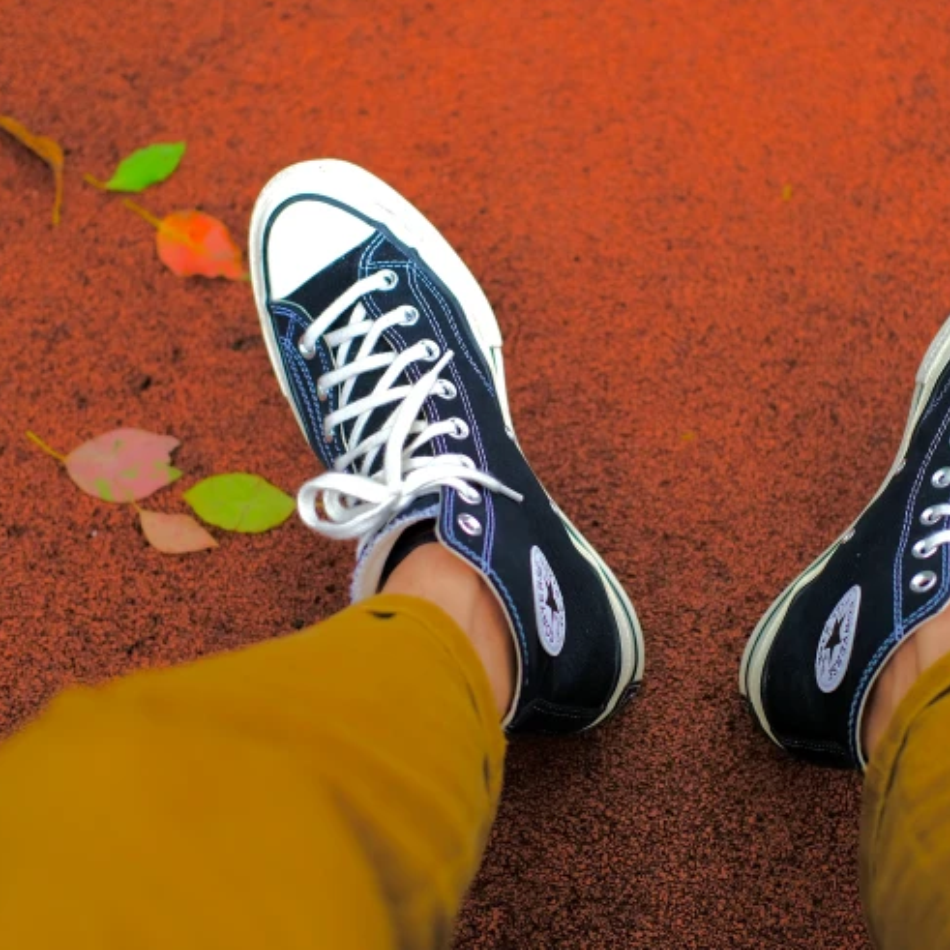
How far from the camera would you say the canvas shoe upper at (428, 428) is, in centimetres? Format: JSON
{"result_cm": 47.0}

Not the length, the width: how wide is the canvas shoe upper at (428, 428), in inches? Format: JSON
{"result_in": 3.9}

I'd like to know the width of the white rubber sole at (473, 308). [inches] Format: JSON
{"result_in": 4.0}

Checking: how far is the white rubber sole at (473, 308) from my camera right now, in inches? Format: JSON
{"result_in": 20.3}

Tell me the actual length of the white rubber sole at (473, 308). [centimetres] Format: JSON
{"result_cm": 27.9}

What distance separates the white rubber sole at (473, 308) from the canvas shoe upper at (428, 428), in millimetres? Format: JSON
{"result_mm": 73}

